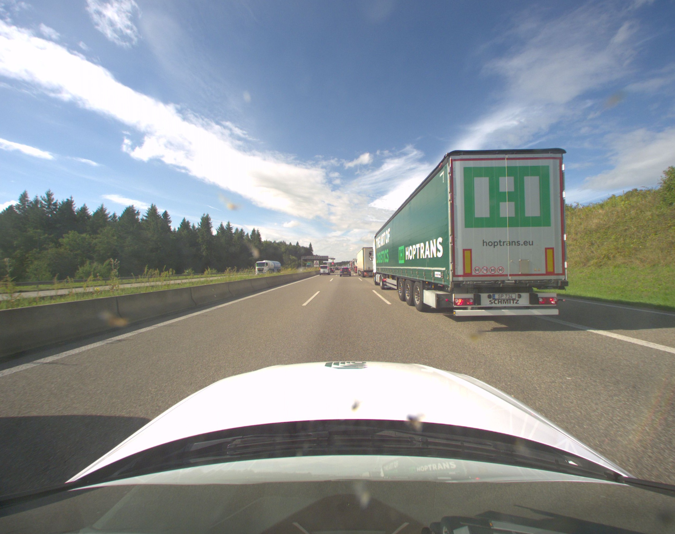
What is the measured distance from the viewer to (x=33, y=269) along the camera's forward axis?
4686 cm

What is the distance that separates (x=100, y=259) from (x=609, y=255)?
320ft

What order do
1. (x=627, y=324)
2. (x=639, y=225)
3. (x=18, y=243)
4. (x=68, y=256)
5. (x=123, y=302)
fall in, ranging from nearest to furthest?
(x=627, y=324)
(x=123, y=302)
(x=639, y=225)
(x=68, y=256)
(x=18, y=243)

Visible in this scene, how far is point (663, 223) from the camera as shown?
14.6m

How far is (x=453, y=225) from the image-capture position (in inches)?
218

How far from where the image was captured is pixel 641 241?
1487cm

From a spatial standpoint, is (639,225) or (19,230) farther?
(19,230)

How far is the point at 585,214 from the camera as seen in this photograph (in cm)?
2297

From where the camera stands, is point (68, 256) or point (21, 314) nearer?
point (21, 314)

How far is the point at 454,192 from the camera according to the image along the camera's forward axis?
5552mm

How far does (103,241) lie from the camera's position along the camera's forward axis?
2728 inches

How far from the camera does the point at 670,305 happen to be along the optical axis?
335 inches

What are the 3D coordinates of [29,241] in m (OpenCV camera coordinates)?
(-86.00, -6.60, 69.49)

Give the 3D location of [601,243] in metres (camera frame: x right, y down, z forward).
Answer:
(17.38, -1.42, 16.95)

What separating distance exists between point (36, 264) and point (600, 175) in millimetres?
92058

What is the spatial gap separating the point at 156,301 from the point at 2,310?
370 centimetres

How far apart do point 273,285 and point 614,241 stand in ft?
80.9

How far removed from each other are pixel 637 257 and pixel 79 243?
103980 millimetres

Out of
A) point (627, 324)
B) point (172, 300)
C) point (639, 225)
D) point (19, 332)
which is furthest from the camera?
point (639, 225)

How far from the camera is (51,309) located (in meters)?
5.77

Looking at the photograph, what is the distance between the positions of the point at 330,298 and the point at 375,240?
8.79 m

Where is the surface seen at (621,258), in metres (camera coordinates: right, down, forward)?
(16.27, -0.43, 14.71)

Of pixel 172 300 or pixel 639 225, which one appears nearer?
pixel 172 300
